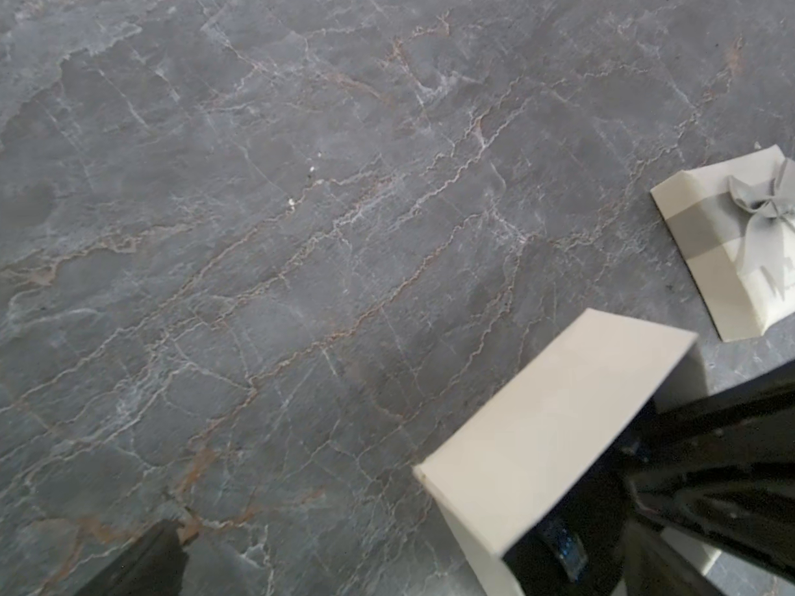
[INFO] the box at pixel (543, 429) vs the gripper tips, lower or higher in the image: higher
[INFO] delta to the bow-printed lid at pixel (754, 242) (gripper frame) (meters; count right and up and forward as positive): [+0.153, +0.022, +0.116]
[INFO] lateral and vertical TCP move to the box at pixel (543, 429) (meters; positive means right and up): [+0.034, +0.014]
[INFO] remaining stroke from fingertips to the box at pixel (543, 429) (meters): 0.017
